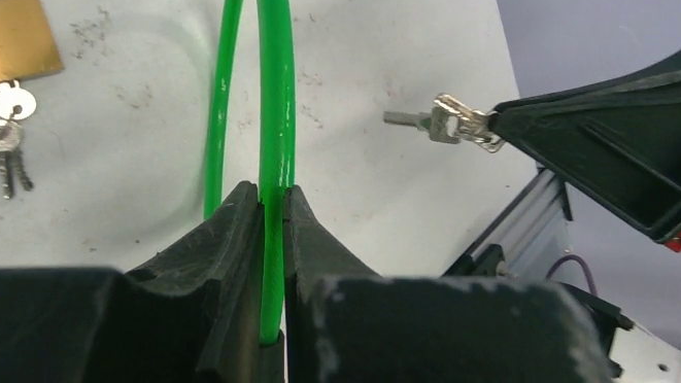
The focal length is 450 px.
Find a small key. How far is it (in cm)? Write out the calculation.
Location: (14, 104)
Edge pixels: (9, 119), (20, 85)
Apparent span = √((20 - 9)² + (119 - 85)²) = 36 px
Real span ≈ 2.0 cm
Depth = focal length × real span / apparent span = 450 × 2.0 / 36 = 25.0 cm
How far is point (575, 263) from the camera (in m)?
0.696
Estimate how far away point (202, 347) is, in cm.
5.5
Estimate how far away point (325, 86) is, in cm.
40.4
